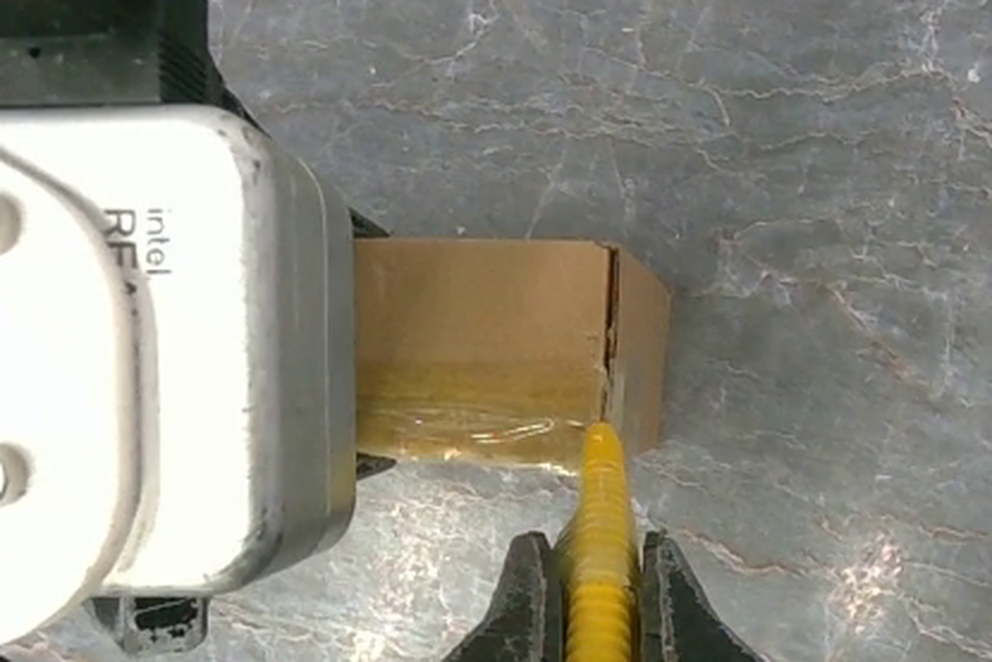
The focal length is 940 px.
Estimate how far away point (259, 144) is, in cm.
7.8
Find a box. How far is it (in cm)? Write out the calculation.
Position in the image: (498, 347)
Edge pixels: (508, 463), (513, 243)
Apparent span = sqrt((513 - 508)^2 + (463 - 243)^2) = 220 px
Actual span ≈ 5.0 cm
Depth = focal length * actual span / apparent span = 940 * 5.0 / 220 = 21.4 cm
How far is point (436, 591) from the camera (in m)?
0.314
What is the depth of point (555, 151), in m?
0.302
